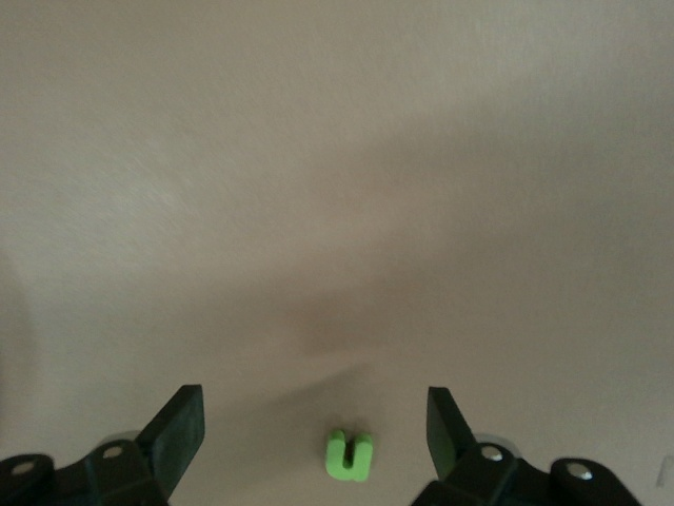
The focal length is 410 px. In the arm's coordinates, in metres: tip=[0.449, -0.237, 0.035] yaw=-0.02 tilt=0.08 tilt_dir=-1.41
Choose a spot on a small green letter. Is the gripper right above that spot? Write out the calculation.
Small green letter: at (350, 456)
Going straight down, the gripper lands at: (318, 364)
Error right in the picture ≈ 0.016 m
Error up in the picture ≈ -0.053 m
Picture right, in the arm's axes = (cos(yaw), sin(yaw)) = (cos(-0.02), sin(-0.02)) = (1.000, -0.020)
Picture up, in the arm's axes = (-sin(yaw), cos(yaw)) = (0.020, 1.000)
Move = error right × picture right + error up × picture up = 0.016 × (1.000, -0.020) + (-0.053) × (0.020, 1.000) = (0.015, -0.053) m
New position = tip + move = (0.449, -0.237) + (0.015, -0.053) = (0.464, -0.290) m
Distance to move = √(0.015² + (-0.053)²) = 0.055 m
Lined up (within 0.02 m)? 0.055 ≥ 0.02, so no
